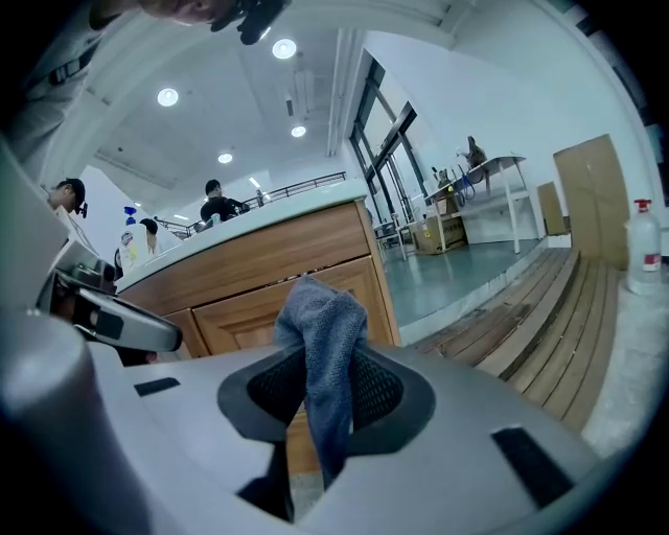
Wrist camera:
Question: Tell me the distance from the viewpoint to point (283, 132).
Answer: 4.77 m

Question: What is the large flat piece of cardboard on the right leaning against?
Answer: The cardboard is leaning against the white wall.

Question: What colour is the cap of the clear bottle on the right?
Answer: Red

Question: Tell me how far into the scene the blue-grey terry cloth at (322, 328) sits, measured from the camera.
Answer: 0.08 m

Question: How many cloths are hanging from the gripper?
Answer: There is one cloth hanging from the gripper.

